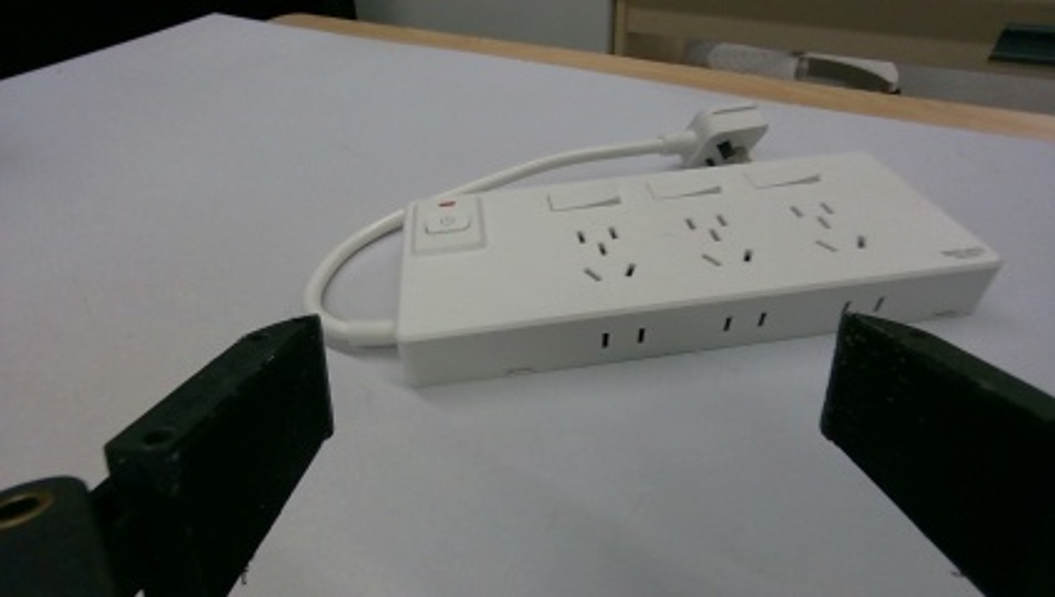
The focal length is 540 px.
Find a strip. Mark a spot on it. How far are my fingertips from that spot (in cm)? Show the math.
Where the fingertips would meet: pixel (569, 329), depth ≈ 11.2 cm
Strip: pixel (697, 267), depth ≈ 19.4 cm
Ahead = object depth − fingertip depth = 19.4 − 11.2 = 8.2 cm
Right of the fingertips ≈ 5.3 cm
Down from the fingertips ≈ -1.8 cm
Total distance = √(ahead² + right² + down²) = √(8.2² + 5.3² + (-1.8)²) = 9.9 cm
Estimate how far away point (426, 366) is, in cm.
18.6
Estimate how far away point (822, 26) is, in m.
1.24
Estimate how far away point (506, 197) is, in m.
0.23
